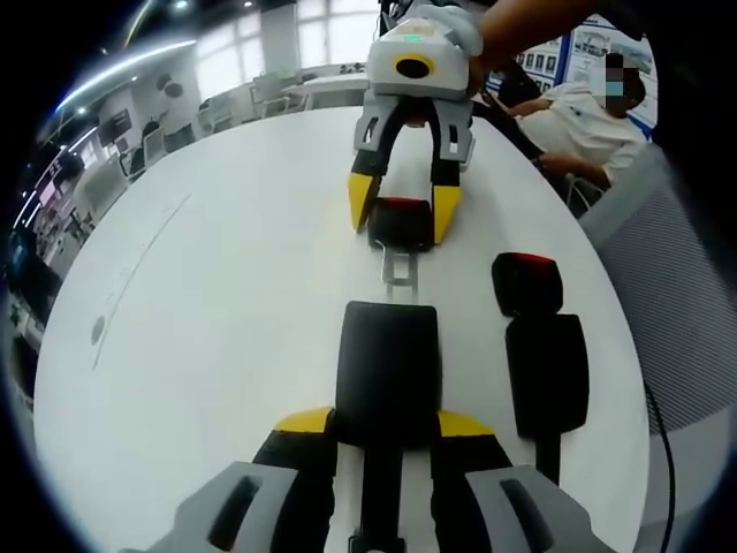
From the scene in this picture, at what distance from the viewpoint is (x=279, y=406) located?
121 millimetres

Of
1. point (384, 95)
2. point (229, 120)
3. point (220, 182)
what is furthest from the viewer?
point (229, 120)

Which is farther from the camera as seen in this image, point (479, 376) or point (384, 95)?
point (384, 95)

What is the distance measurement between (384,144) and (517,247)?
14.8 centimetres

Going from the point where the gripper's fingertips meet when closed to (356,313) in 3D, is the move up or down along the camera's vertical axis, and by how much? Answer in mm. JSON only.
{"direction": "up", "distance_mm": 50}

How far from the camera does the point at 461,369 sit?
134 mm

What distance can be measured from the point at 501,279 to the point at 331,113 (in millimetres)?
613

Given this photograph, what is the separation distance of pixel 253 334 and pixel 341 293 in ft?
0.22

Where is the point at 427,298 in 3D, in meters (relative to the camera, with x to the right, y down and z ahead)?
(0.033, 0.002, 0.163)

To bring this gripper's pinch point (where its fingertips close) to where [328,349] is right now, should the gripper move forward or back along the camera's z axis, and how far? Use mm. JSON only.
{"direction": "forward", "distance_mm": 26}

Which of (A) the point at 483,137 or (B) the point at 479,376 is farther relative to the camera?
(A) the point at 483,137

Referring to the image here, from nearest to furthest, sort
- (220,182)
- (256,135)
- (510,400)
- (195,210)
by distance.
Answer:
(510,400)
(195,210)
(220,182)
(256,135)

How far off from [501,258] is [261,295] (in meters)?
0.18

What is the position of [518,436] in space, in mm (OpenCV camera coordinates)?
(80, 80, 107)

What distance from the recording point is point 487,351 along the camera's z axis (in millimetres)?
139

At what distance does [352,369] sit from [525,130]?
3.470ft

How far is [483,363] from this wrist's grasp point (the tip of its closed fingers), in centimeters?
6.5

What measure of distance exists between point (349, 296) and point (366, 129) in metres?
0.14

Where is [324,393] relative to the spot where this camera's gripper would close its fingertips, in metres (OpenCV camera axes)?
(-0.034, -0.004, 0.011)

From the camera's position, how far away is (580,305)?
0.515ft

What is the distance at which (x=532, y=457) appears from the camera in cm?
9.7

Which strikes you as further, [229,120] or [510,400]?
[229,120]

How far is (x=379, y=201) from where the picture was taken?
189 millimetres

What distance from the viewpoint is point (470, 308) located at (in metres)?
0.16

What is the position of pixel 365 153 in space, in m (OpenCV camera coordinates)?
(-0.011, -0.117, 0.176)

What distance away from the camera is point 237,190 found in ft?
0.87

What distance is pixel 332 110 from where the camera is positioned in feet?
1.71
